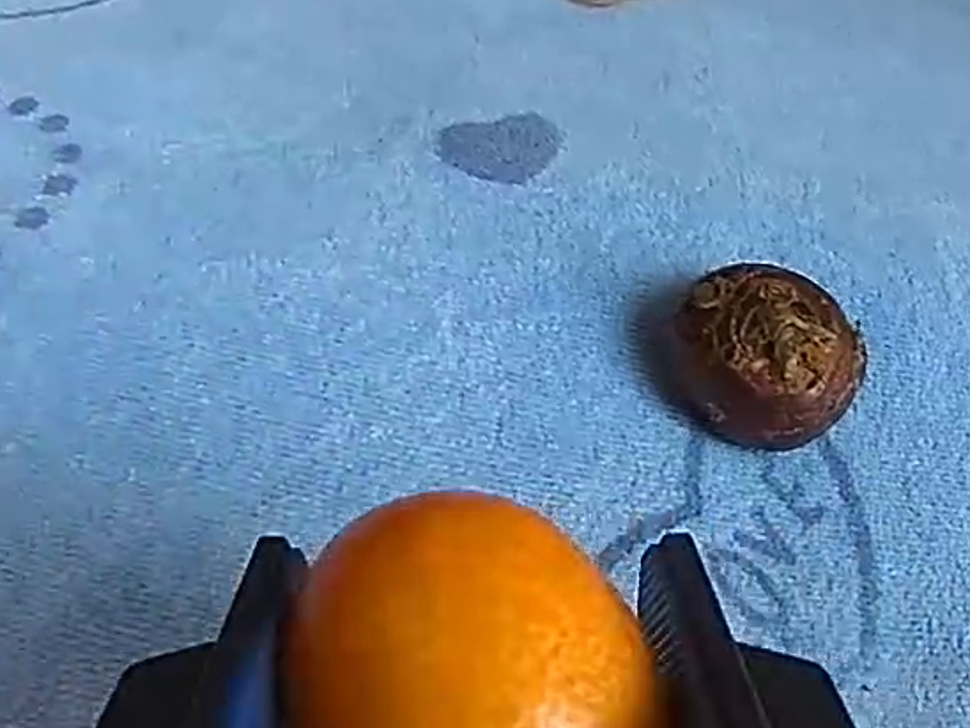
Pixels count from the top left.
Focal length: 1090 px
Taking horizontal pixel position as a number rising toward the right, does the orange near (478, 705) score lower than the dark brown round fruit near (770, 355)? yes
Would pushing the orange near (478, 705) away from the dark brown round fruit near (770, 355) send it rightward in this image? no
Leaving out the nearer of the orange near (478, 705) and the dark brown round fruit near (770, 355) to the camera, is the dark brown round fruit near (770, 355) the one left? yes
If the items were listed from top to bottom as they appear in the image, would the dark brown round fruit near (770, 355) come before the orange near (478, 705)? yes
